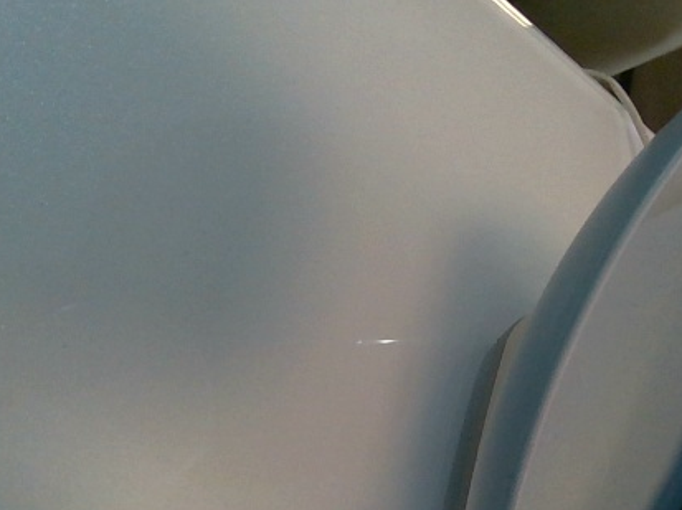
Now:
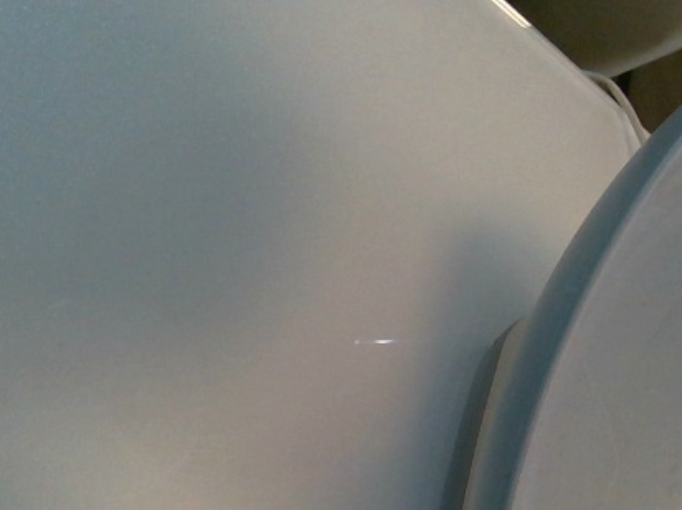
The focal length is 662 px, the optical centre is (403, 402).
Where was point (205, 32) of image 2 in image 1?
[207, 33]
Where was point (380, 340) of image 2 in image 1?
[383, 340]
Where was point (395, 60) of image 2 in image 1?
[397, 60]
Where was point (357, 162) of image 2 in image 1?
[359, 163]
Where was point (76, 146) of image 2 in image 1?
[79, 147]
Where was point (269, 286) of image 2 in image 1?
[272, 287]
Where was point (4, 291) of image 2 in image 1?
[8, 293]
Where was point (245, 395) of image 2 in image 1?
[248, 396]
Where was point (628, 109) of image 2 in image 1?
[630, 109]
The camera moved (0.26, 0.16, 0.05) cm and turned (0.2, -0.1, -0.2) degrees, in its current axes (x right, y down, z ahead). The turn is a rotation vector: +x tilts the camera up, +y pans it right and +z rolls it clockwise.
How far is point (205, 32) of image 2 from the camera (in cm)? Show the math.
In image 1: (207, 33)
Lens distortion: small
Without the rotation = (207, 33) rotated by (-0.2, 0.1, 0.2) degrees = (210, 36)
Shift in x = 210 - 205 = 5 px, too small to triangulate
Estimated depth ≈ 37.1 cm
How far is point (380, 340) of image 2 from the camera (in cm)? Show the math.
In image 1: (383, 340)
Lens distortion: small
Without the rotation = (383, 340) rotated by (-0.2, 0.1, 0.2) degrees = (384, 342)
Shift in x = 384 - 380 = 4 px, too small to triangulate
Estimated depth ≈ 44.0 cm
